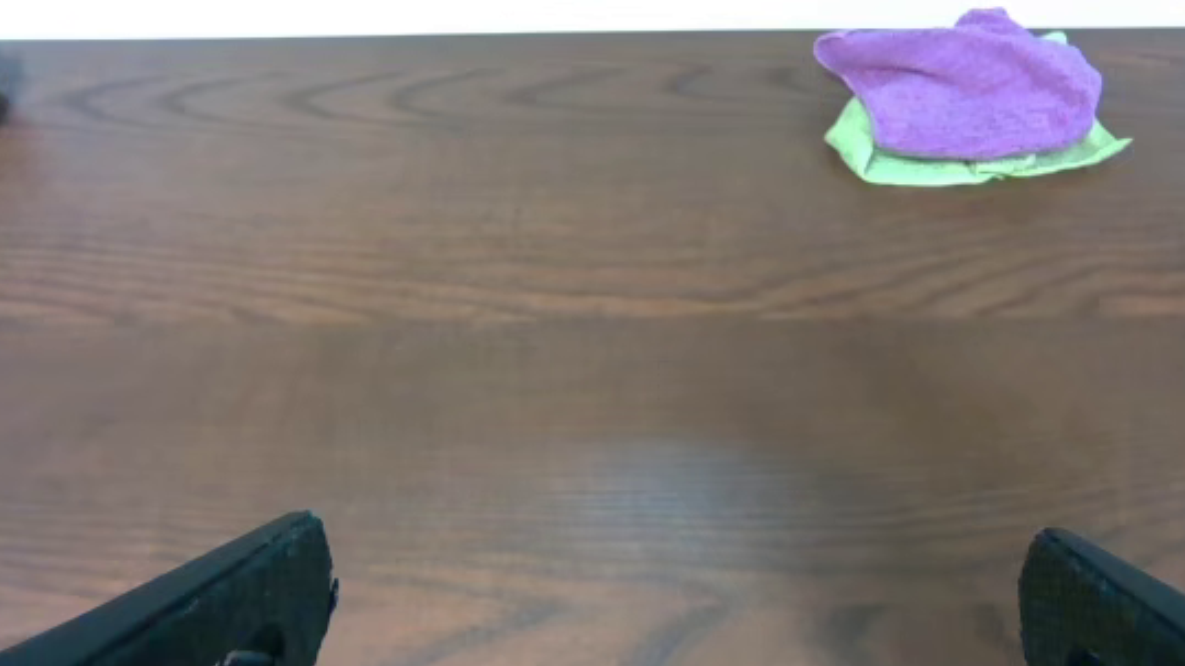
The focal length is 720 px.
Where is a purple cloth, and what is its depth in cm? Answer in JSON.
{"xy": [977, 93], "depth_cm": 54.2}
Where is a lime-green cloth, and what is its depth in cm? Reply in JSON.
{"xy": [884, 168], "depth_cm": 54.1}
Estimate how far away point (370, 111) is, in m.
0.602
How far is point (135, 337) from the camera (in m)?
0.457
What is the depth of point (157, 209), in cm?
53.1
